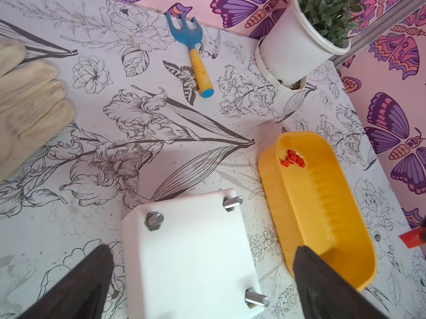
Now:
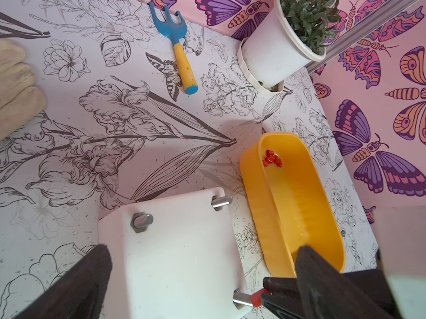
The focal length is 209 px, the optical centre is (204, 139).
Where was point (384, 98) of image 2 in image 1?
[425, 89]
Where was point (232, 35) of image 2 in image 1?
[250, 34]
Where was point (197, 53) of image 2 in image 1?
[213, 56]
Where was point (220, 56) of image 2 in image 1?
[236, 57]
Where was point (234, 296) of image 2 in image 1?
[246, 296]
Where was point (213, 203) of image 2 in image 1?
[224, 204]
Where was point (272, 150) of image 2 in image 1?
[293, 150]
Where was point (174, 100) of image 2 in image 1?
[191, 104]
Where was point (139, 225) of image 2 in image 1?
[152, 223]
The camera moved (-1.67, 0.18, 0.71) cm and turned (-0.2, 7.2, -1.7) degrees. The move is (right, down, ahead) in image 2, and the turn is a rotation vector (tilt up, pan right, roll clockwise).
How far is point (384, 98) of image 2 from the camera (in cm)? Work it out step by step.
Match in image 1: (425, 89)
Lens distortion: small
Corrected for the turn = (425, 89) rotated by (0.2, -7.2, 1.7) degrees = (377, 99)
Disparity in x = 377 - 384 = -7 px, too small to triangulate
Estimated depth: about 63.7 cm
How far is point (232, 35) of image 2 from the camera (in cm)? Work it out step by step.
Match in image 1: (250, 34)
Lens distortion: small, but non-square pixels can throw off triangulation
Estimated depth: about 59.7 cm
